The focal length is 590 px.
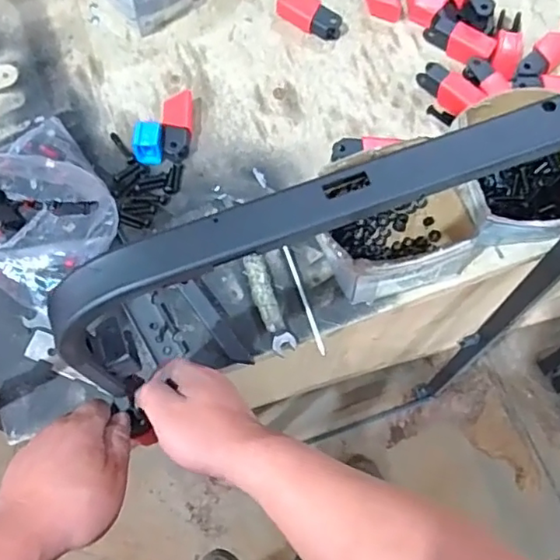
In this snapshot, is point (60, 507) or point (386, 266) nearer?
point (60, 507)

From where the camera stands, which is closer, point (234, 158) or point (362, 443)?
point (234, 158)

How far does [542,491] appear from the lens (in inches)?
53.49

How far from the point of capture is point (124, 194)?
700 mm

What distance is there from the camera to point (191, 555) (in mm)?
1270

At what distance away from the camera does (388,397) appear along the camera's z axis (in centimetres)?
141.5

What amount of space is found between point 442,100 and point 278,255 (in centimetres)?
29.1

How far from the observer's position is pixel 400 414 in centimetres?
140.4

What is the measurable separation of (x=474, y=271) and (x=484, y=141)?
0.343 m

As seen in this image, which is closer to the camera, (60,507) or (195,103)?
(60,507)

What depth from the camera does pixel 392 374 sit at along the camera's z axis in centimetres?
141.2

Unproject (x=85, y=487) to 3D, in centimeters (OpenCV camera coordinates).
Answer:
(-13.9, 14.8, 40.9)

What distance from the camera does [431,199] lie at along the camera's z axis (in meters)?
0.701

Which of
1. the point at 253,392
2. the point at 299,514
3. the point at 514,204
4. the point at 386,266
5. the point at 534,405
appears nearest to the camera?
the point at 299,514

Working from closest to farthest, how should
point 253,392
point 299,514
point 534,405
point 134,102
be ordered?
1. point 299,514
2. point 134,102
3. point 253,392
4. point 534,405

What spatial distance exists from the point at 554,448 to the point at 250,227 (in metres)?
1.314

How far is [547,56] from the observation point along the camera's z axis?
783mm

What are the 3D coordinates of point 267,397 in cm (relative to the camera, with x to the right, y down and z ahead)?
(-2.9, 26.6, 130.7)

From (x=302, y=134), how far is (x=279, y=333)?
0.265 m

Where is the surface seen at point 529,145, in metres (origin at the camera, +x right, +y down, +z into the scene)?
(0.151, -0.081, 0.363)

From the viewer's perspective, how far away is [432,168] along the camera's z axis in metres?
0.360

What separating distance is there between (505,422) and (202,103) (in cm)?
108.2

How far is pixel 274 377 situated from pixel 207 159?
672mm
